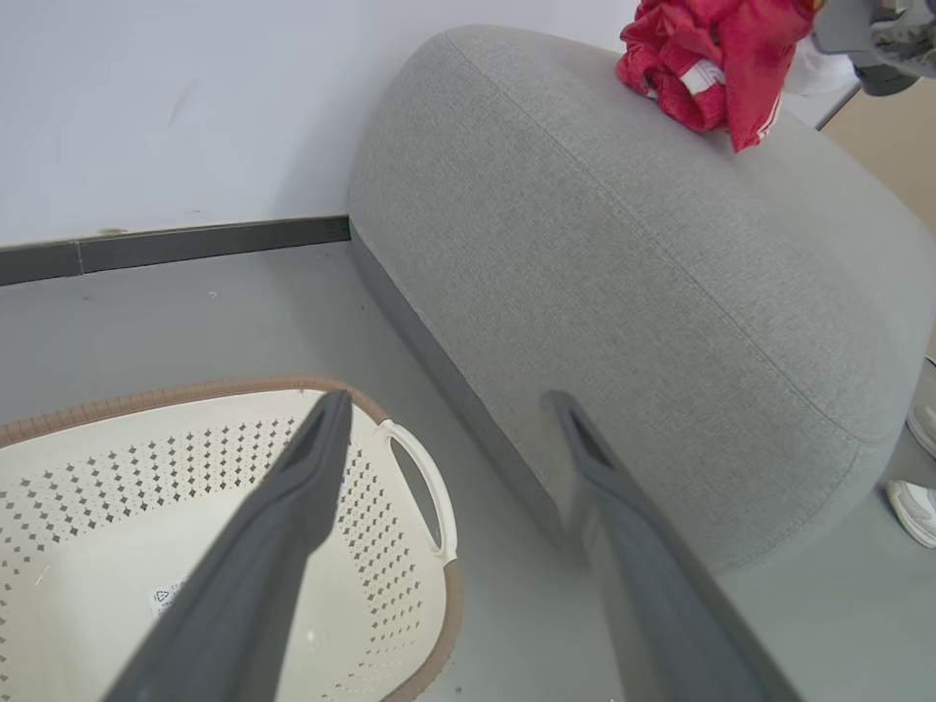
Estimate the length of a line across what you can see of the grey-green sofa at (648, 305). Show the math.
Real size: about 53.5 cm
Edges: (349, 195), (909, 401)
Size in pixels = sqrt((909 - 349)^2 + (401 - 195)^2) = 597 px
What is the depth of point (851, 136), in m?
1.313
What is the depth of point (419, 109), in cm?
45.0
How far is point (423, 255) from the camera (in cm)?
47.6
